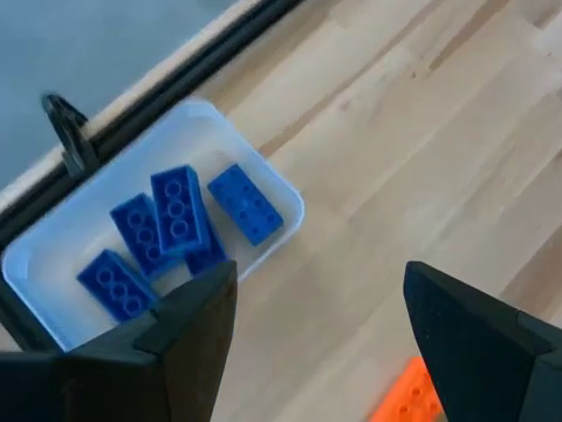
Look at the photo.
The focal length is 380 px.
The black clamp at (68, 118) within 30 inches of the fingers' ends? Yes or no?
Yes
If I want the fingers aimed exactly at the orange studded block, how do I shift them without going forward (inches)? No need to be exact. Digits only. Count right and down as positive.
+3, +7
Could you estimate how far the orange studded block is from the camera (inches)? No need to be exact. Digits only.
12
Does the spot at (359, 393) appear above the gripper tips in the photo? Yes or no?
No
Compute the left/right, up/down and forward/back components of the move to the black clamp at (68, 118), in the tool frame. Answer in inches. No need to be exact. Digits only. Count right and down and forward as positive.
-8, -1, +9
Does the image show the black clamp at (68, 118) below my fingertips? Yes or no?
No
